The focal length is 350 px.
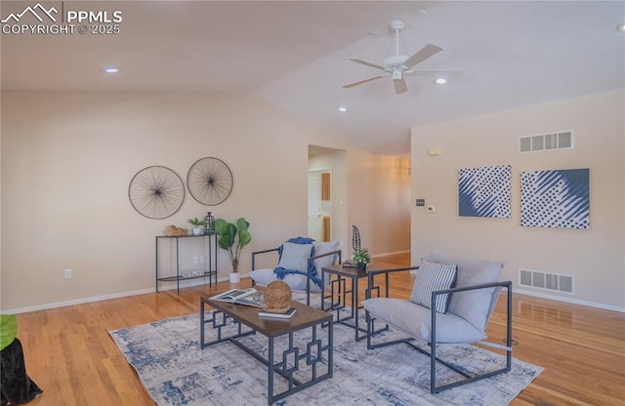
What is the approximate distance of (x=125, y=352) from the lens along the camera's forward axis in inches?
117

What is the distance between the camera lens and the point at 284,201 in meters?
6.38

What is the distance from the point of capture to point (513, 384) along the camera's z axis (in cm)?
246

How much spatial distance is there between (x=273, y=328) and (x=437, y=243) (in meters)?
4.19

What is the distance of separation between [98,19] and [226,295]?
232 cm

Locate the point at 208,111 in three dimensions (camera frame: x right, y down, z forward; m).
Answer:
(-1.62, -1.43, 5.50)

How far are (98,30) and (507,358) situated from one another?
399cm

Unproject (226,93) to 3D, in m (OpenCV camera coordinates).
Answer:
(-1.38, -1.76, 5.64)

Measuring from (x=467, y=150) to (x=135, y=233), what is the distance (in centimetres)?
500

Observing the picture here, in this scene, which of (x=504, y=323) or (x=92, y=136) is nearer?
(x=504, y=323)

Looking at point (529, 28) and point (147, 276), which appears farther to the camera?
point (147, 276)

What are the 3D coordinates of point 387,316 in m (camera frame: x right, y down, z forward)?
(0.58, 0.88, 2.71)

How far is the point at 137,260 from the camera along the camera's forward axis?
490cm

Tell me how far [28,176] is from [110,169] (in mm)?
857

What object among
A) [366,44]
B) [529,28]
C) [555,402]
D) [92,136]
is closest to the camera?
[555,402]

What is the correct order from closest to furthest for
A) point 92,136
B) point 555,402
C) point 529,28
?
point 555,402 < point 529,28 < point 92,136

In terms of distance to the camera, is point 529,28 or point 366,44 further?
point 366,44

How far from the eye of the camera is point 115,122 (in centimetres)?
471

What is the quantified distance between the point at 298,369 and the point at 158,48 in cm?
307

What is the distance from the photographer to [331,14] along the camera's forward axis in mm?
3033

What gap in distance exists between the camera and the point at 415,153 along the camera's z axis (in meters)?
6.09

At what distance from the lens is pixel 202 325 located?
3.02 meters

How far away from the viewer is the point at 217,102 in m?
5.59
